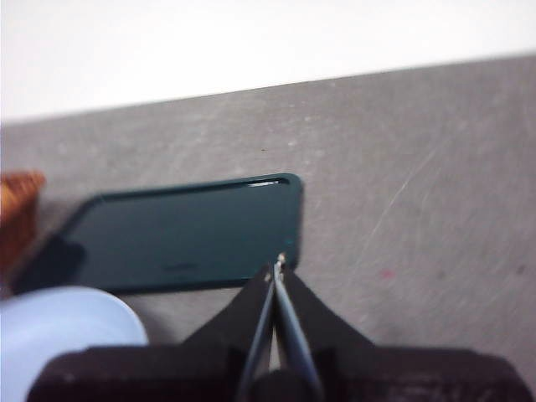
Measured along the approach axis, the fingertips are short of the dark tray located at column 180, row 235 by 21.9 cm.
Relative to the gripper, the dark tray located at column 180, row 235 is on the left.
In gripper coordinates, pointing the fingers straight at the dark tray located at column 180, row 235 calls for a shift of 9.0 cm to the left and 9.0 cm down.
